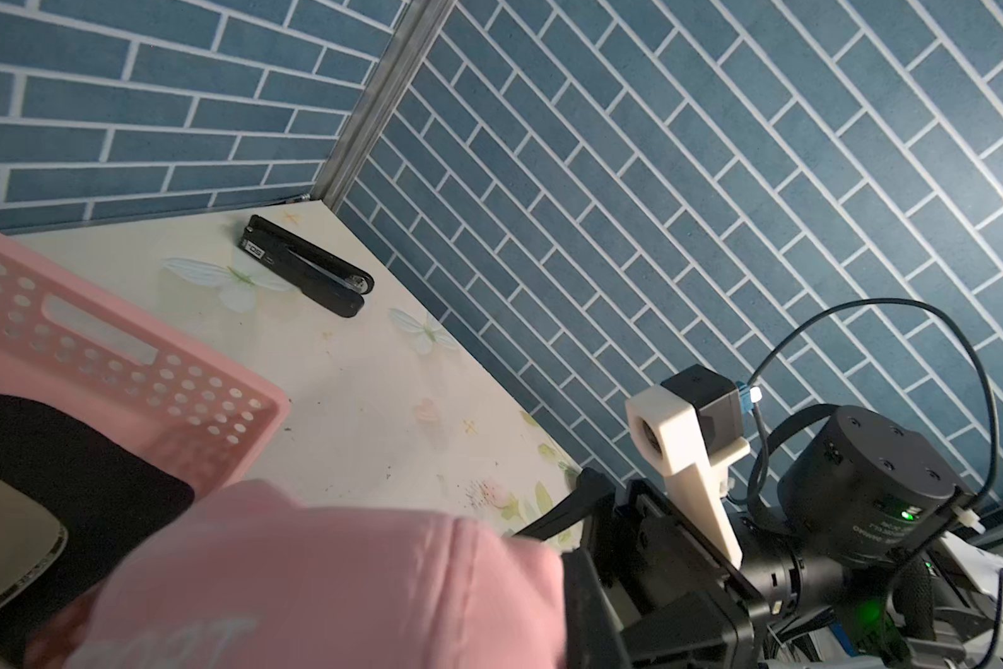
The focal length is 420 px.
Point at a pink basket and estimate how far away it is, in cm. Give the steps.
Pixel: (63, 346)
Edges: (72, 415), (131, 304)
Span in the image = sqrt((131 - 72)**2 + (415 - 304)**2) = 126 px
Physical span ~ 9.0 cm
Distance = focal length * physical span / span in the image = 420 * 9.0 / 126 = 30.0 cm
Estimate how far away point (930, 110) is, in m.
0.478
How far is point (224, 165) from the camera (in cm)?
50.2
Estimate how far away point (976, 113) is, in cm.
46.9
